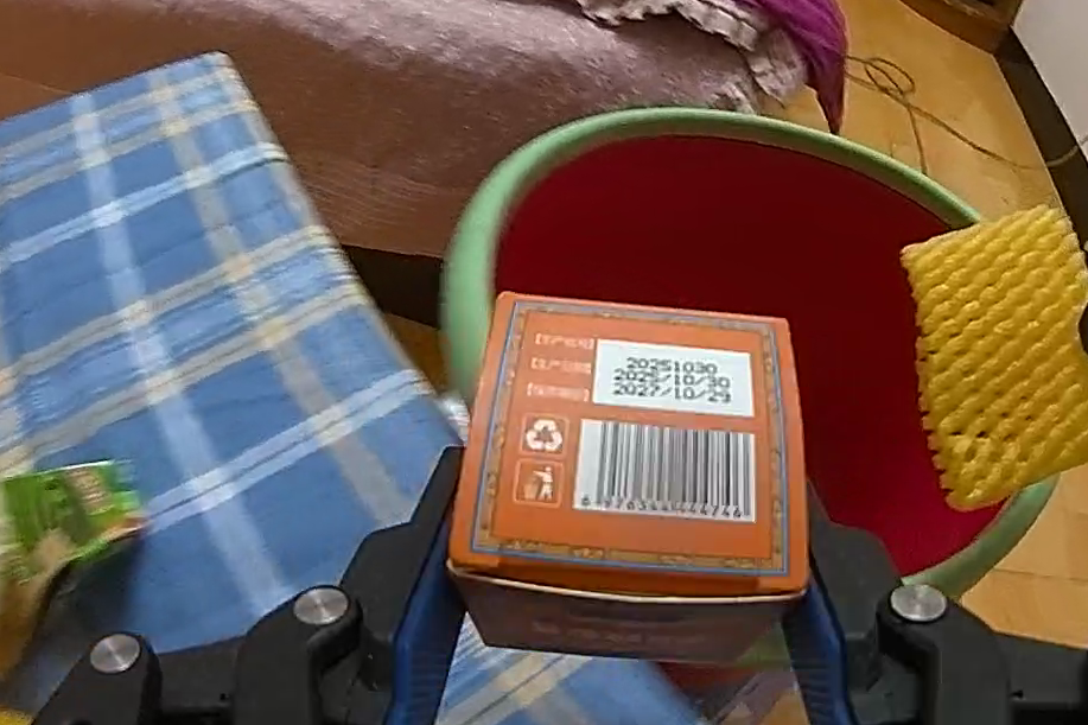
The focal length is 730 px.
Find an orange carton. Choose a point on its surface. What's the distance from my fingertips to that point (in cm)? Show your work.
Where the fingertips would meet: pixel (628, 469), depth ≈ 13.1 cm
Orange carton: pixel (628, 509), depth ≈ 8.5 cm
Forward = object depth - fingertip depth = 8.5 - 13.1 = -4.6 cm
Right of the fingertips ≈ 0.0 cm
Down from the fingertips ≈ -0.7 cm
Distance = sqrt(forward^2 + right^2 + down^2) = sqrt((-4.6)^2 + 0.0^2 + (-0.7)^2) = 4.7 cm
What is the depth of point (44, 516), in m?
0.163
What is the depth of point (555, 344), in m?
0.100
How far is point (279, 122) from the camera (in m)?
0.685
